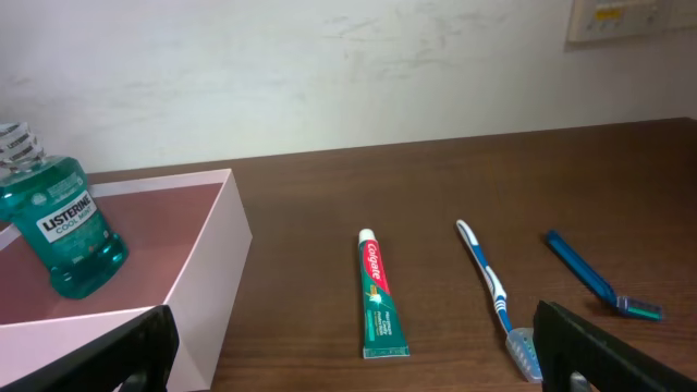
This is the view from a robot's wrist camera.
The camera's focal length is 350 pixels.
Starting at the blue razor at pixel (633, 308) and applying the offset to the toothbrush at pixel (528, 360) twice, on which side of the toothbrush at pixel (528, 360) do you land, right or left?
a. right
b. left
b
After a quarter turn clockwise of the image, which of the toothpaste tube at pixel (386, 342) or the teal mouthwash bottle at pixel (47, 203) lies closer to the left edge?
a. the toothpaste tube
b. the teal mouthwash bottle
a
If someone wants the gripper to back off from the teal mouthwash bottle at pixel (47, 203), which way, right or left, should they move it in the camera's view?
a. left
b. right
b
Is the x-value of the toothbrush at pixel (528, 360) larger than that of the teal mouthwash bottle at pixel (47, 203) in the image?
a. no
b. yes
b
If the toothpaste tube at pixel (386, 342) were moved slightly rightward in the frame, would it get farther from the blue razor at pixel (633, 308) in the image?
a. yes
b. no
b
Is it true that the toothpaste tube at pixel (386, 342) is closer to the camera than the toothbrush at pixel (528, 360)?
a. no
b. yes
a
